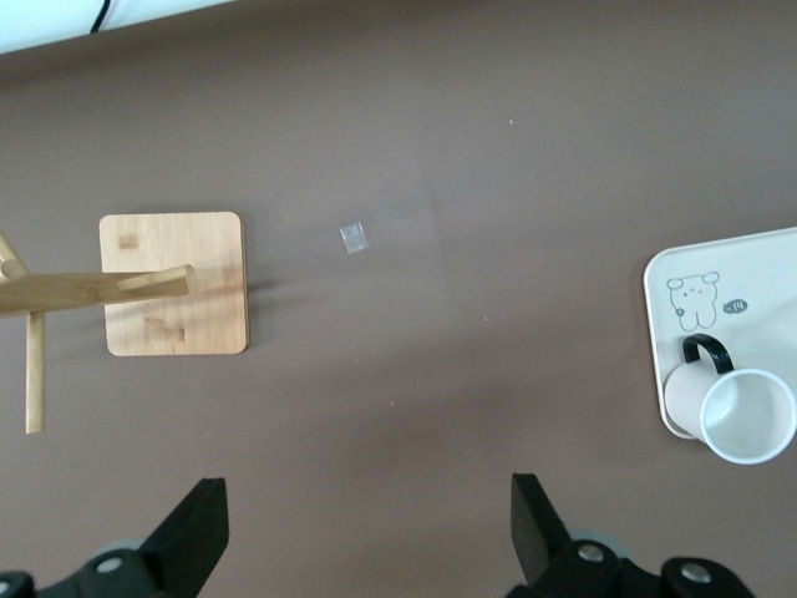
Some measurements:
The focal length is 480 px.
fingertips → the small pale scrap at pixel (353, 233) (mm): 403
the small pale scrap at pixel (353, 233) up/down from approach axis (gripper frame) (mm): up by 108
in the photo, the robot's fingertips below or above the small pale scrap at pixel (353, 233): below
